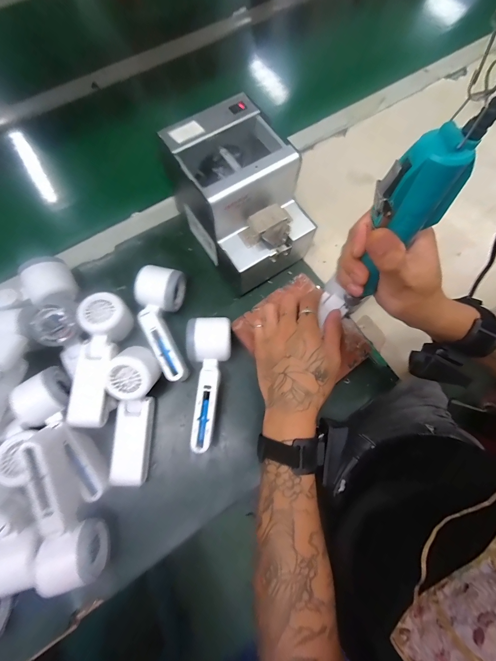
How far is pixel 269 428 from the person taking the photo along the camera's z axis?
12.45 inches

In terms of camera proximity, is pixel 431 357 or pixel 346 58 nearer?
pixel 431 357

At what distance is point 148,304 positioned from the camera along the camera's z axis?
1.259 ft

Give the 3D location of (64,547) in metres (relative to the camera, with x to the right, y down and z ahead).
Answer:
(-0.188, 0.222, 0.294)

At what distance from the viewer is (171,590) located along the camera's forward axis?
0.81 metres

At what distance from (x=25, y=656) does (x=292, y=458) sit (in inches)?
14.78

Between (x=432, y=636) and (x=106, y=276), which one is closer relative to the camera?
(x=432, y=636)

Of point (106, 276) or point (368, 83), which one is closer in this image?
point (106, 276)

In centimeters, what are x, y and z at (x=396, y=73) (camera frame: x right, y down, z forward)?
(53.3, -92.4, 103.4)

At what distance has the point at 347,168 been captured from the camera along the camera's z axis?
19.33 inches

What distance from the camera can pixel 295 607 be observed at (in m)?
0.26

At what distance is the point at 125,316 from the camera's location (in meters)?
0.38

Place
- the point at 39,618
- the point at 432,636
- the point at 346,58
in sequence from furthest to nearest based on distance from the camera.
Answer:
the point at 346,58 → the point at 39,618 → the point at 432,636

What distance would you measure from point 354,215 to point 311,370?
315 millimetres

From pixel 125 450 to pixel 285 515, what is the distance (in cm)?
19.7

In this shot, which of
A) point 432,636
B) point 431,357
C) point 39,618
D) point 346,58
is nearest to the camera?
point 432,636

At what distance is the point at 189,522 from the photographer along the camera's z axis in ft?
1.19

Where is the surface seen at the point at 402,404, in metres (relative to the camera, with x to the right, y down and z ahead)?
(0.300, 0.143, 0.558)

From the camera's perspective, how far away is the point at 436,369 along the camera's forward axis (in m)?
0.31

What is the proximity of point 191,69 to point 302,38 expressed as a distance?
428 millimetres

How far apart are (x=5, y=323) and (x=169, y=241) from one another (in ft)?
0.79

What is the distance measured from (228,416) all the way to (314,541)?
166mm

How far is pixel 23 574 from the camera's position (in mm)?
281
